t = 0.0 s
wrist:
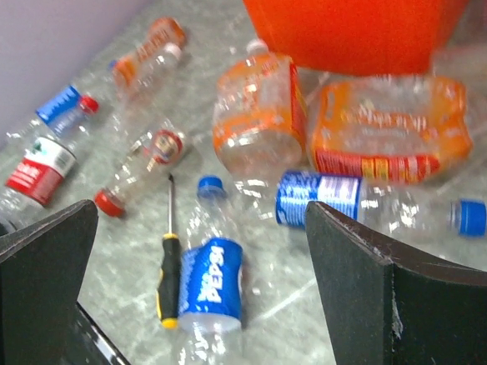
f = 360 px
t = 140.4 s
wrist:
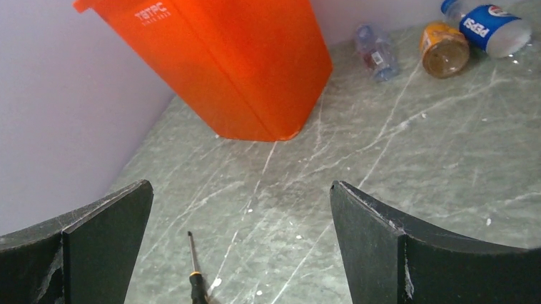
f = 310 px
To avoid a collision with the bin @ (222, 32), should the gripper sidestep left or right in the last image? right
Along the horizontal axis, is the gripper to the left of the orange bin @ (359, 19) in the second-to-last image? yes
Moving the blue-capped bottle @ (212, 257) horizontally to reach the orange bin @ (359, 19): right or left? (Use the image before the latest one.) right
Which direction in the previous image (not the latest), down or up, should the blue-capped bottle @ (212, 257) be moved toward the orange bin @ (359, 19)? up
